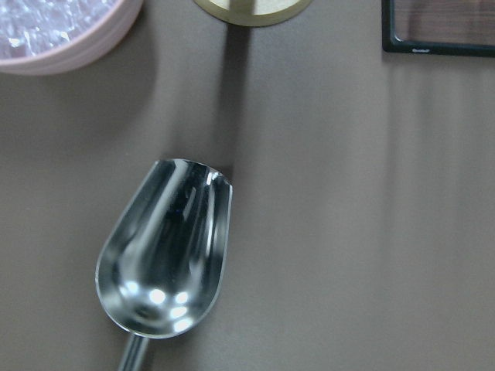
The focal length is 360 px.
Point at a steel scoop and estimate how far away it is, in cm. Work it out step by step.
Location: (162, 258)
Edge pixels: (99, 256), (221, 276)
Apparent span = √((221 − 99)² + (276 − 256)²) = 124 px
Real span ≈ 10.0 cm
Depth = focal length × real span ÷ apparent span = 360 × 10.0 ÷ 124 = 29.0 cm
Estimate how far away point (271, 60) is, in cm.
34.2
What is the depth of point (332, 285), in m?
0.331
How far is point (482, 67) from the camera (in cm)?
35.3
